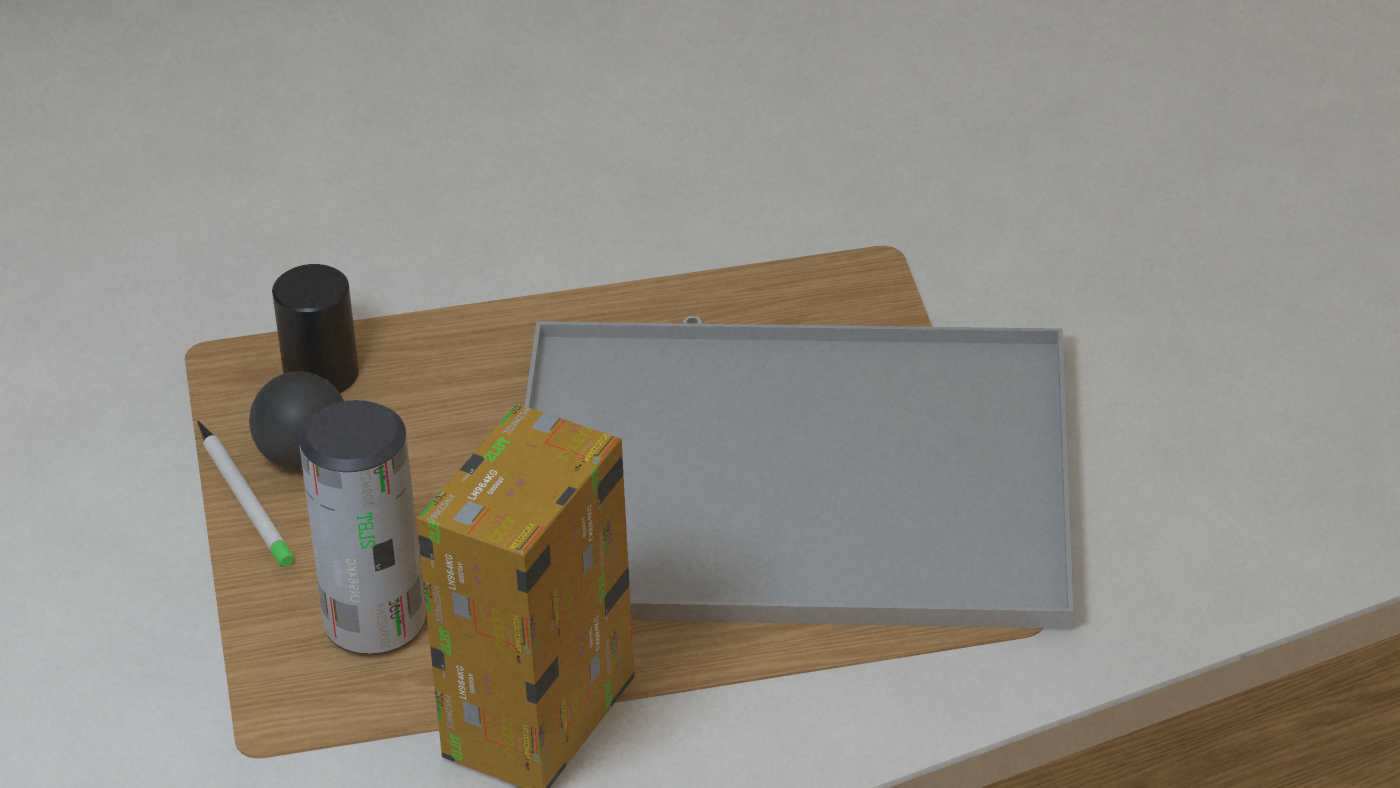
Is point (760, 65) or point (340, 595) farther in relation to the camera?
point (760, 65)

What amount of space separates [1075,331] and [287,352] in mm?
445

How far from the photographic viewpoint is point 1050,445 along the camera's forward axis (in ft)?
6.320

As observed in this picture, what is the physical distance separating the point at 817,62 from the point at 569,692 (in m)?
0.617

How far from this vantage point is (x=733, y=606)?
1.824 meters

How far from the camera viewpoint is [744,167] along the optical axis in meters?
2.135

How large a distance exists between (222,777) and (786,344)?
433 mm

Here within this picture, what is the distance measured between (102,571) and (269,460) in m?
0.110

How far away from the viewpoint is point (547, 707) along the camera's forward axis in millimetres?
1712

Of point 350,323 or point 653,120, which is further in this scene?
point 653,120

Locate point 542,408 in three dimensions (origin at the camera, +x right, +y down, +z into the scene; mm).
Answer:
(-87, 8, 1962)

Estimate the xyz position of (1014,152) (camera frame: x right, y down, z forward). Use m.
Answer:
(0.190, -0.146, 2.139)

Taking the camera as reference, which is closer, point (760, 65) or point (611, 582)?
point (611, 582)

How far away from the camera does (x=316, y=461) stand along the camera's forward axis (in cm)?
173.8

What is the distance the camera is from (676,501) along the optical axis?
6.233 ft

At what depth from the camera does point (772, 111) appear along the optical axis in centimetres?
217.8

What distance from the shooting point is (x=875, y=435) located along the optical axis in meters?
1.937

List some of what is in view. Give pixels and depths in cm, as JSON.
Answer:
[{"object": "ball", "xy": [288, 414], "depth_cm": 189.6}, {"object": "box", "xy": [528, 596], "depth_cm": 165.4}]
